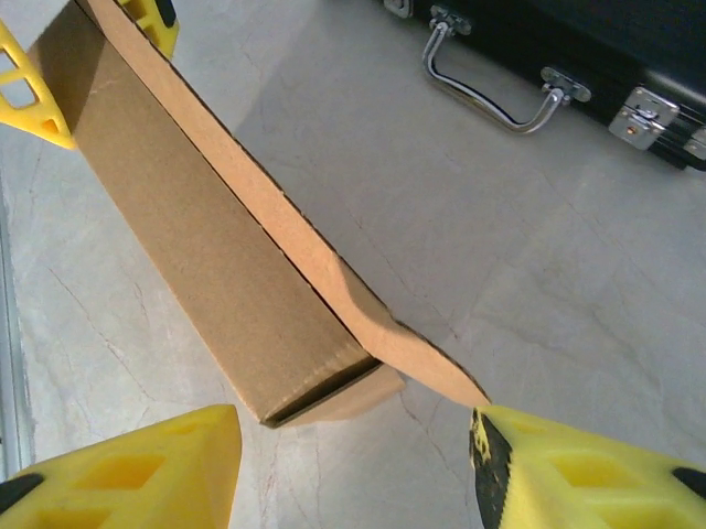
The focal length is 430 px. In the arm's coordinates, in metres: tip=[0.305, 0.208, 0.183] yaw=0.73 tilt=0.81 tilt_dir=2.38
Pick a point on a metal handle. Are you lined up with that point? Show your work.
Metal handle: at (491, 77)
Going straight down, the gripper lands at: (379, 426)
Error right in the picture ~ 0.092 m
Error up in the picture ~ 0.242 m
Picture right, in the arm's axes = (cos(yaw), sin(yaw)) = (cos(0.73), sin(0.73)) = (0.745, 0.667)
Picture up, in the arm's axes = (-sin(yaw), cos(yaw)) = (-0.667, 0.745)
Move = error right * picture right + error up * picture up = 0.092 * (0.745, 0.667) + 0.242 * (-0.667, 0.745) = (-0.093, 0.242) m
Goal = tip + move = (0.305, 0.208) + (-0.093, 0.242) = (0.212, 0.450) m
Length of the move = sqrt((-0.093)**2 + 0.242**2) = 0.259 m
Lined up (within 0.02 m)? 0.259 >= 0.02, so no
